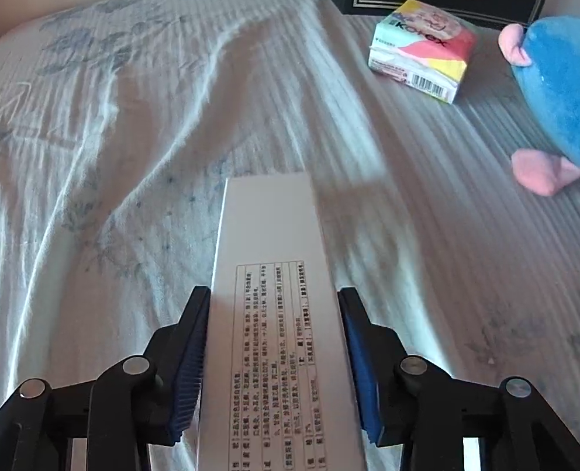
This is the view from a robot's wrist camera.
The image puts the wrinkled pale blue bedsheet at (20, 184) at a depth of 18.5 centimeters.
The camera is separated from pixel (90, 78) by 24.3 centimeters.
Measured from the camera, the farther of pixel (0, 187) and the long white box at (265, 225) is pixel (0, 187).
